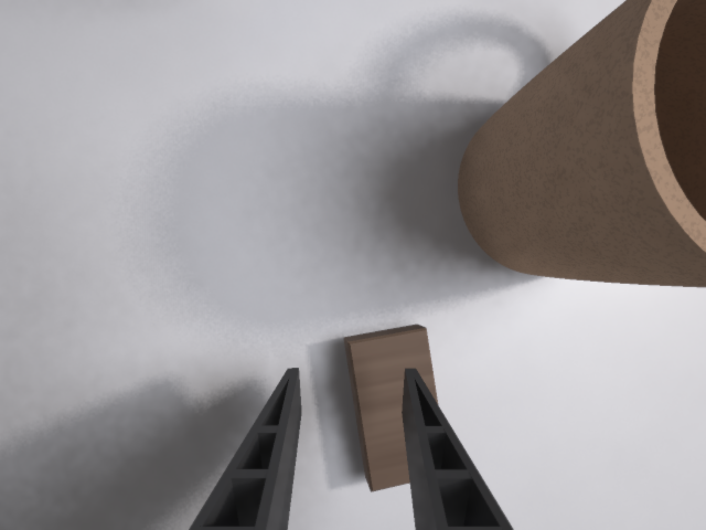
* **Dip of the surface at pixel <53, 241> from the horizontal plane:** 0 deg
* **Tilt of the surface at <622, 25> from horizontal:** 90 deg
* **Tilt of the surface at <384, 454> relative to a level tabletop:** 0 deg
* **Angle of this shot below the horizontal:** 82 deg
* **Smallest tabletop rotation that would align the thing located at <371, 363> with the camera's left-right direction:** 81 deg
